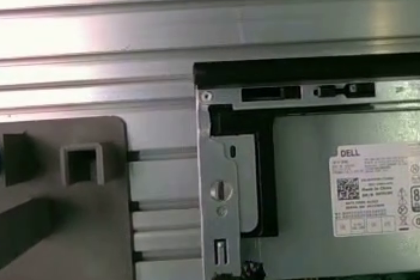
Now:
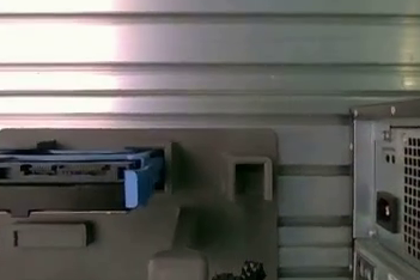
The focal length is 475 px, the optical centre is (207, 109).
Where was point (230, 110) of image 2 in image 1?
[78, 100]
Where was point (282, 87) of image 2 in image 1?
[129, 74]
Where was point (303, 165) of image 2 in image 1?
[154, 150]
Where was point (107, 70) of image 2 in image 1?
out of view
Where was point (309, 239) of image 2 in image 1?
[163, 223]
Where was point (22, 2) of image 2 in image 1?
out of view
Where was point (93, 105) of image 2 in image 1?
out of view
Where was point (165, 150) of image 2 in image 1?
out of view
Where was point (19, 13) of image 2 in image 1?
out of view
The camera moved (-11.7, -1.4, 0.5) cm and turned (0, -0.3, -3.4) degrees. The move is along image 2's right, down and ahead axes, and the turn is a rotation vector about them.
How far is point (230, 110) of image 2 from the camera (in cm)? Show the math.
Same point in image 1: (78, 100)
Lens distortion: small
Corrected for the turn = (78, 100) rotated by (0, 0.3, 3.4) degrees = (81, 92)
Disparity in x = 81 − 230 = -149 px
Pixels from centre = 81 − 207 = -126 px
Depth = (focal length × move right − pixels from centre × move ahead) / disparity = (475 × (-11.7) − (-126) × 0.5) / (-149) = (-5557.5 − (-63)) / (-149) = -5494.5 / (-149) = 36.9 cm
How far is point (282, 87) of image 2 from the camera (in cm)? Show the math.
Same point in image 1: (129, 74)
Lens distortion: small
Corrected for the turn = (129, 74) rotated by (0, 0.3, 3.4) degrees = (134, 70)
Disparity in x = 134 − 282 = -148 px
Pixels from centre = 134 − 207 = -73 px
Depth = (focal length × move right − pixels from centre × move ahead) / disparity = (475 × (-11.7) − (-73) × 0.5) / (-148) = (-5557.5 − (-36.5)) / (-148) = -5521 / (-148) = 37.3 cm
